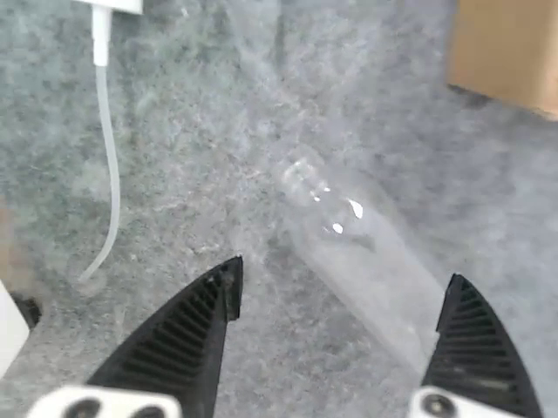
measured depth of the point at (66, 84): 14.0 centimetres
camera range to the point at (248, 171): 16.1 centimetres
closer to camera (the point at (136, 281) vs the point at (190, 319)): the point at (190, 319)
viewer distance to the point at (403, 360): 21.4 centimetres
the point at (308, 397) depth value: 21.4 centimetres
the point at (448, 51) range from camera: 15.4 centimetres
